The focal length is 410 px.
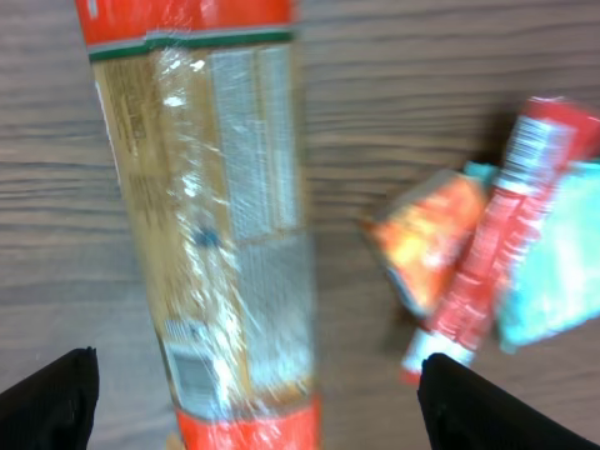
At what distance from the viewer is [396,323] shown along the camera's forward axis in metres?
0.25

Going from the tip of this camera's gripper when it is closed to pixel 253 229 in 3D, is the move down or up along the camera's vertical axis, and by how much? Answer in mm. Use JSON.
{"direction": "up", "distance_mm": 33}

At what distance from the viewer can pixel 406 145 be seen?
21.3cm

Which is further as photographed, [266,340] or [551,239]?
[551,239]

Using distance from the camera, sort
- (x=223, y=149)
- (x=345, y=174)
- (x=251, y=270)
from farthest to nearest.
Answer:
(x=345, y=174) → (x=251, y=270) → (x=223, y=149)

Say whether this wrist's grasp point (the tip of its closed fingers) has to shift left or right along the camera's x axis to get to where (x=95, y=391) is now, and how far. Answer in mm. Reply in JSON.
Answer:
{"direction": "left", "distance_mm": 39}

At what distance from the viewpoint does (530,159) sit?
0.19 m

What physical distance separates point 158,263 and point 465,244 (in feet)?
0.49

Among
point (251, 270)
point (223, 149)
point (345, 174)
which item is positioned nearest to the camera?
point (223, 149)

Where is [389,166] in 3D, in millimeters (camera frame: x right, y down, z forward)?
(46, -30, 215)

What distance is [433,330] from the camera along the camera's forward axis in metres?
0.22

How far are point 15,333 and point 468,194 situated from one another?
0.24 metres

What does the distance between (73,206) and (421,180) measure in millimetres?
177

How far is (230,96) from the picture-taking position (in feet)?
0.49

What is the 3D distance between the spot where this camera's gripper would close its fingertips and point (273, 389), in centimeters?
12.2

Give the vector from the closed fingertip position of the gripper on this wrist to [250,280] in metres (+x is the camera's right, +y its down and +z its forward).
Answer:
(-0.013, -0.010, 0.086)

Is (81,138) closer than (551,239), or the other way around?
(81,138)

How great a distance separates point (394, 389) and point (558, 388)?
12.6 cm

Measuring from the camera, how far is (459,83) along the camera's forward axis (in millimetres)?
207

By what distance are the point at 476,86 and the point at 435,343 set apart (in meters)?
0.13

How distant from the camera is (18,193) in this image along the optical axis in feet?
0.58

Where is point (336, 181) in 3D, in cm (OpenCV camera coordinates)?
(1.8, -2.2, 21.2)

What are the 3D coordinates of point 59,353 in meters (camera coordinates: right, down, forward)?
(-0.132, 0.071, 0.211)

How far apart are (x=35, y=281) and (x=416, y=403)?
24.8cm

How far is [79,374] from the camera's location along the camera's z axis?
82 mm

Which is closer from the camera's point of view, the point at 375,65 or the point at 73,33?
the point at 73,33

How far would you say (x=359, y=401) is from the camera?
10.65 inches
